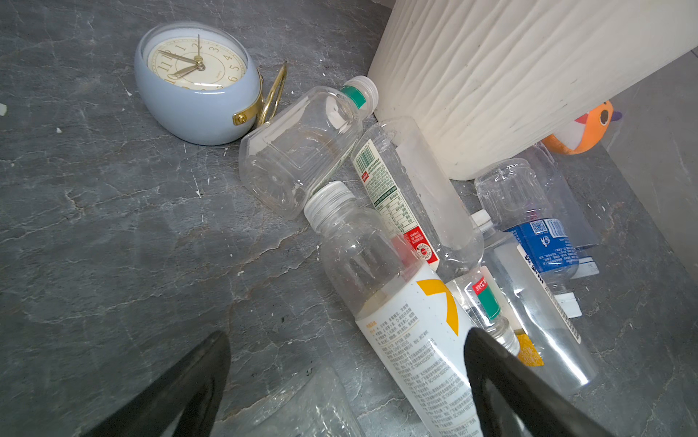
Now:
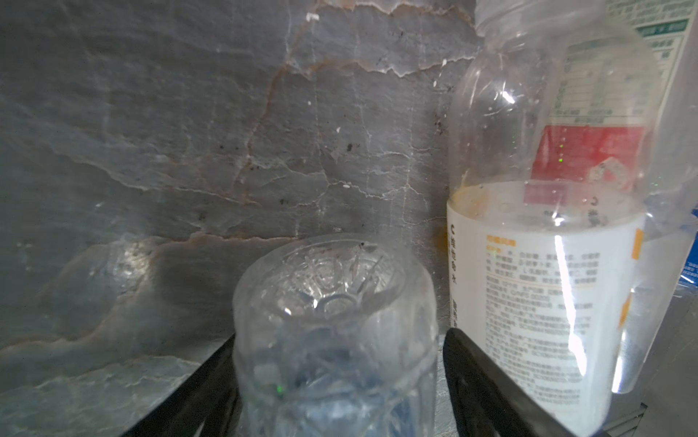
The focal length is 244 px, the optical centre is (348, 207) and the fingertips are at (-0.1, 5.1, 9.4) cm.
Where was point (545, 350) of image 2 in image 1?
[431, 374]
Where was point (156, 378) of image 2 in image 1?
out of view
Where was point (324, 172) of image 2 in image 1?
[272, 342]
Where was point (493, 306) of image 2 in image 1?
[396, 365]
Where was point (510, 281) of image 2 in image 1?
[389, 344]
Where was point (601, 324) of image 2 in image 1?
[442, 338]
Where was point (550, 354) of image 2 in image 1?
[435, 375]
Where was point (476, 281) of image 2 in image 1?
[382, 355]
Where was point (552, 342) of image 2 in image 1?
[430, 366]
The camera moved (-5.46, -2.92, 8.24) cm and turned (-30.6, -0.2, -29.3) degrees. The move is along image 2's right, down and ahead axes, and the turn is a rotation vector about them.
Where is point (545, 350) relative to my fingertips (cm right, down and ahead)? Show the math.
Match in image 1: (431, 374)
Lens distortion: small
Corrected for the turn = (431, 374) rotated by (30.6, 0.2, 29.3) degrees = (370, 242)
Disparity in x = 370 − 545 = -175 px
Pixels from centre = 370 − 348 = 22 px
Depth = (focal length × move right − pixels from centre × move ahead) / disparity = (244 × (-5.46) − 22 × 8.24) / (-175) = (-1332.24 − 181.28) / (-175) = -1513.52 / (-175) = 8.6 cm
Right of the camera ≈ 7.0 cm
Down from the camera ≈ 4.7 cm
From the fingertips = (right, down, depth) − fingertips = (7.0, 4.7, 8.6) − (-0.1, 5.1, 9.4) = (7.1, -0.4, -0.8) cm
Between the fingers? no
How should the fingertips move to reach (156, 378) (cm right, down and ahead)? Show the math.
Match in image 1: out of view, so can't triangulate
Depth ≈ 9.4 cm
Right of the camera ≈ -7.4 cm
Down from the camera ≈ 6.2 cm
From the fingertips = (right, down, depth) − fingertips = (-7.4, 6.2, 9.4) − (-0.1, 5.1, 9.4) = (-7.3, 1.1, 0.0) cm
Between the fingers? no
